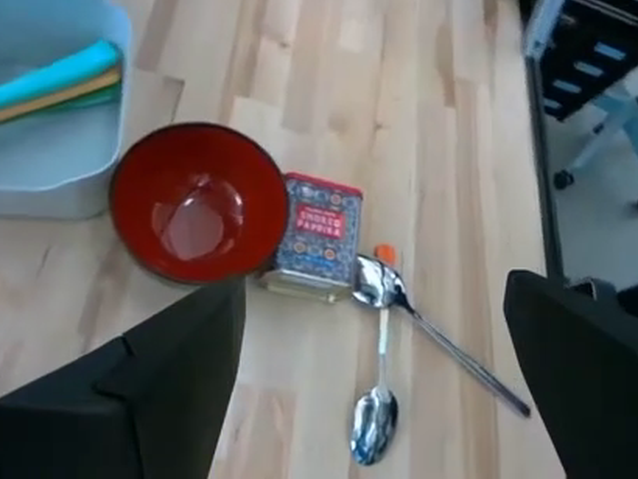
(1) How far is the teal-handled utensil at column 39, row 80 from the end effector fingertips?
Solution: 33.7 cm
